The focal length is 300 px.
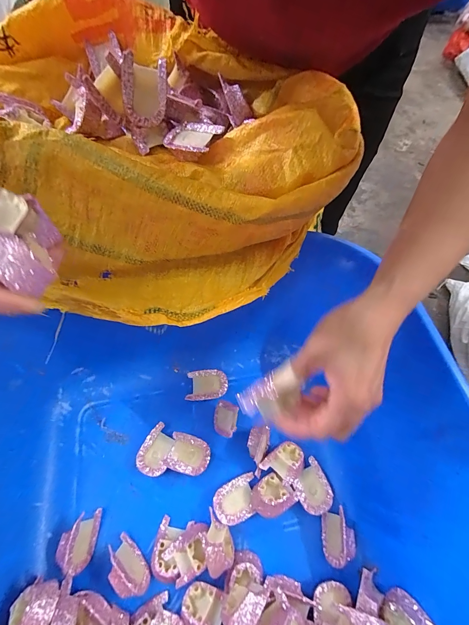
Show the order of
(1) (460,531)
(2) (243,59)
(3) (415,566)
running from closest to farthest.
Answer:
(1) (460,531), (3) (415,566), (2) (243,59)

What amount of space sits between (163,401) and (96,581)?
0.633 ft

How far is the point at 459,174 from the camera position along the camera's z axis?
226 millimetres

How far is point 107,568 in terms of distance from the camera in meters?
0.319

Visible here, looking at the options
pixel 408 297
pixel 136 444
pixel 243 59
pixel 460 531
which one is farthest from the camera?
pixel 136 444

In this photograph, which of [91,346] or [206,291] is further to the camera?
[91,346]

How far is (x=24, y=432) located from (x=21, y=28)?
1.478 ft

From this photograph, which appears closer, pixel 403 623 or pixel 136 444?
pixel 403 623

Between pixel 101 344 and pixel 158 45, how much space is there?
37.6 centimetres

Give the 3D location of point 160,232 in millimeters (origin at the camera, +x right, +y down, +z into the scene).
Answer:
(-67, -72, 273)

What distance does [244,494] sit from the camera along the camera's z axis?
0.354 m

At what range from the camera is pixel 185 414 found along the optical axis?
1.351ft

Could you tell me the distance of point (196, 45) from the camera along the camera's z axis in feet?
1.125

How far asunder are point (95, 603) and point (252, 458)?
0.655 ft

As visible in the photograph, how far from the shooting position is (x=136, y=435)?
1.305 feet

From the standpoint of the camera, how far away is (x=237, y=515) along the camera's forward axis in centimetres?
34.0

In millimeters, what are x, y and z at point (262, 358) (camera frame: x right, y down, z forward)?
(43, 68, 452)

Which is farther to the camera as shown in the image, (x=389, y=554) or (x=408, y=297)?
(x=389, y=554)

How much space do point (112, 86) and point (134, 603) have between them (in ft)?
1.695

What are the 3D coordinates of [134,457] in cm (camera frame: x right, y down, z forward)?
(-12.8, 18.5, 38.5)

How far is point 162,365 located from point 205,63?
0.381 metres

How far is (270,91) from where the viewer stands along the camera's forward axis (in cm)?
33.9

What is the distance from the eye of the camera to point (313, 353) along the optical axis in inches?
9.52
